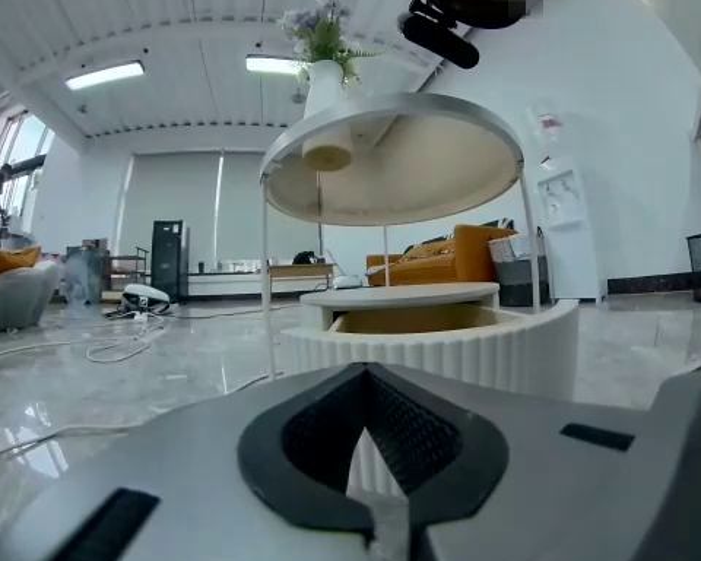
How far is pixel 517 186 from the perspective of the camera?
54.22 inches

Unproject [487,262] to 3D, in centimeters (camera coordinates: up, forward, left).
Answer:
(10.5, 131.8, -91.0)

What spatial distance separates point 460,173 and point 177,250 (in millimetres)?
2978

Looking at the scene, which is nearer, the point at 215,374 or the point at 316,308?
the point at 316,308

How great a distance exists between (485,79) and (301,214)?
7.652ft

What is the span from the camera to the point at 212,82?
1.914 m

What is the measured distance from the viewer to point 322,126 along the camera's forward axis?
0.768 ft

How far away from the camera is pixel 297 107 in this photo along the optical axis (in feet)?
8.717

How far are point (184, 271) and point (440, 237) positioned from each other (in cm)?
320.6

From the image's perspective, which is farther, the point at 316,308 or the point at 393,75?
the point at 393,75

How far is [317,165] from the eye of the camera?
1.182 feet

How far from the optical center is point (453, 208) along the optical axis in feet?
1.748

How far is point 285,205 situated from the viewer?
495mm

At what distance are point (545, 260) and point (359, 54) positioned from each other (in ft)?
4.476

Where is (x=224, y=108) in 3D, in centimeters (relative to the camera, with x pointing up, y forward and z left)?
(246.2, 244.5, 192.0)

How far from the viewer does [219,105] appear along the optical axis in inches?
93.04

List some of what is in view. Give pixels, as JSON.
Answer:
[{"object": "taller round side table", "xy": [390, 162]}]
